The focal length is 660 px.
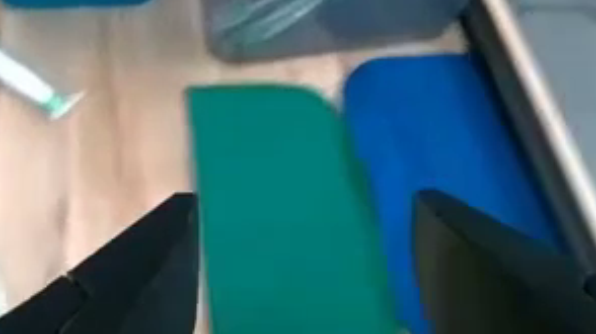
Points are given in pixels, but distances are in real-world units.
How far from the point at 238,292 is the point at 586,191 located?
217mm

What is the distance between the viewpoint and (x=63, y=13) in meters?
0.433

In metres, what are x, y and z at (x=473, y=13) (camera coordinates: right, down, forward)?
(0.124, -0.110, 0.467)

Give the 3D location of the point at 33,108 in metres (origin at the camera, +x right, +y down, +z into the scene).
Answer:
(-0.164, -0.036, 0.394)

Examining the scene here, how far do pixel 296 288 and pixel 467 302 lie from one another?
279 millimetres

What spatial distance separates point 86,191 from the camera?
14.67 inches

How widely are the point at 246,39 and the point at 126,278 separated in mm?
360

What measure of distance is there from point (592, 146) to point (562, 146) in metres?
1.238

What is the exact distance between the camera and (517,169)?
1.378 feet

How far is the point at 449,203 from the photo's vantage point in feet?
0.328

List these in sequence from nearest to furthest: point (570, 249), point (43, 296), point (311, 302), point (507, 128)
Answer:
point (43, 296) < point (311, 302) < point (570, 249) < point (507, 128)

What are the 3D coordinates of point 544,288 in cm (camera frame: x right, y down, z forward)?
(2.6, 1.3, 7.3)

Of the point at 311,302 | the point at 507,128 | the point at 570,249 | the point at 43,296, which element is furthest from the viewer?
the point at 507,128

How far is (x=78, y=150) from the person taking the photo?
0.385m

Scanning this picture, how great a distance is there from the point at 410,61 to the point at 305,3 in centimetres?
9.7

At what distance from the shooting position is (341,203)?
392mm

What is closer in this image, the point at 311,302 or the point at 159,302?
the point at 159,302

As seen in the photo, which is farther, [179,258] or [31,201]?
[31,201]

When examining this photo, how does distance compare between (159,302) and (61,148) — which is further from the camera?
(61,148)

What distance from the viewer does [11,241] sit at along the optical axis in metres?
0.351

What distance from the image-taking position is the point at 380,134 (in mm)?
419

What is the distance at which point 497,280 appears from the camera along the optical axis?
79mm

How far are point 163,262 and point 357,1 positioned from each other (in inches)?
13.62
